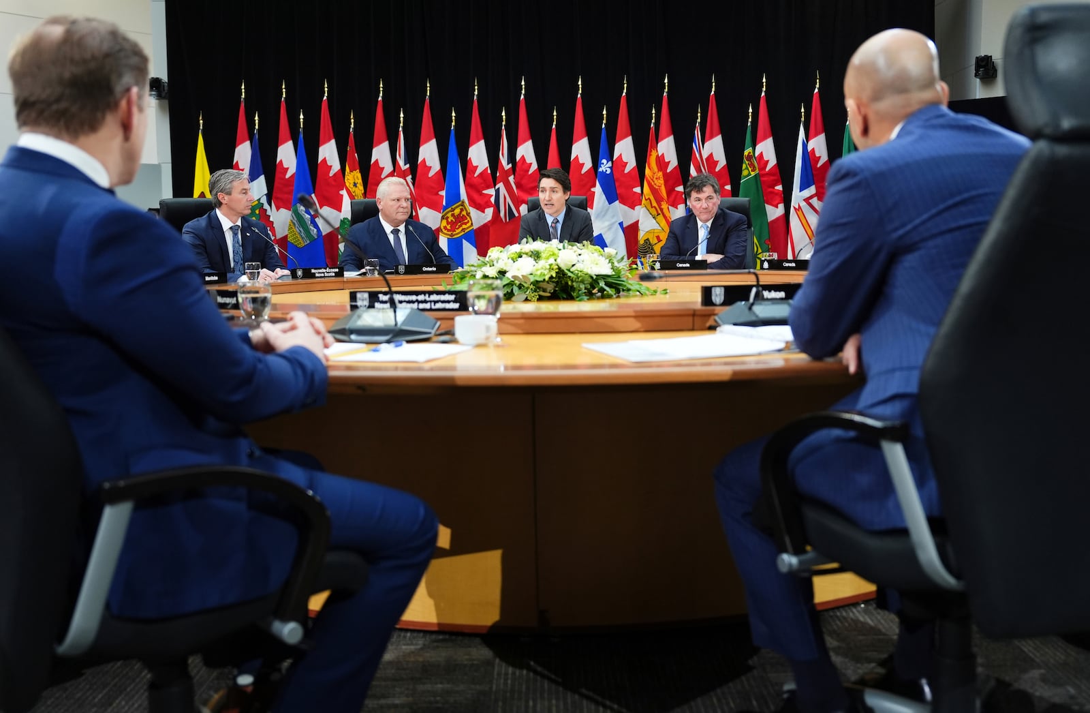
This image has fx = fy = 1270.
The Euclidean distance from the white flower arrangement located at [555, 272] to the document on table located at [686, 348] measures 1.2 m.
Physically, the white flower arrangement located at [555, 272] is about 0.6 m in length.
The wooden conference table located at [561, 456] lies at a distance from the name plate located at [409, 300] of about 0.6 m.
